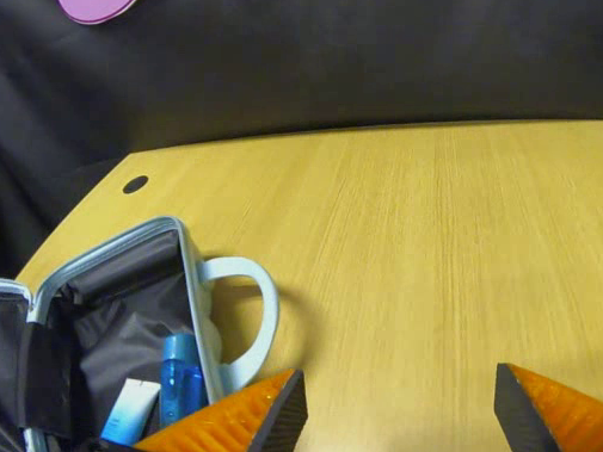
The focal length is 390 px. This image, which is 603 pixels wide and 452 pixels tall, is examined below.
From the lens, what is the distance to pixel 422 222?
1.386ft

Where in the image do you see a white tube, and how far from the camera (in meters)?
(129, 409), 0.306 meters

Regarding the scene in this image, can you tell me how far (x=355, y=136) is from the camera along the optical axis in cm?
61.7

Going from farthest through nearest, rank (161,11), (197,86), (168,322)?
(197,86) → (161,11) → (168,322)

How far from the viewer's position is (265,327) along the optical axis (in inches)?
12.14

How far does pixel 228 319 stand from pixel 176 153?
19.66 inches

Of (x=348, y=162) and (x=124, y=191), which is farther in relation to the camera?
(x=124, y=191)

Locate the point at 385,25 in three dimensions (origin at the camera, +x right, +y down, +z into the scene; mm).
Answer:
(104, -330, 475)

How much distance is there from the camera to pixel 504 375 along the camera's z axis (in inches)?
5.12

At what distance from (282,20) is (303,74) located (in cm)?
10.8

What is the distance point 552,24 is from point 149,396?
0.725m

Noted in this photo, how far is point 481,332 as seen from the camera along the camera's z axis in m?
0.294

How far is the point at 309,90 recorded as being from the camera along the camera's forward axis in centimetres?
58.9

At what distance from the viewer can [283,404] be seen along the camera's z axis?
0.124 m

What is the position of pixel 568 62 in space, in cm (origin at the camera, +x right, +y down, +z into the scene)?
(38.9, -29.1, 42.6)

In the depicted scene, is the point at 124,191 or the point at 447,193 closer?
the point at 447,193

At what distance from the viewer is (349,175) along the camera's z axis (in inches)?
21.03

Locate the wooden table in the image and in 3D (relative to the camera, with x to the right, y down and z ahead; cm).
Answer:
(491, 254), at (19.2, 3.4, 35.6)

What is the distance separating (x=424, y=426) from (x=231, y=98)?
0.615m
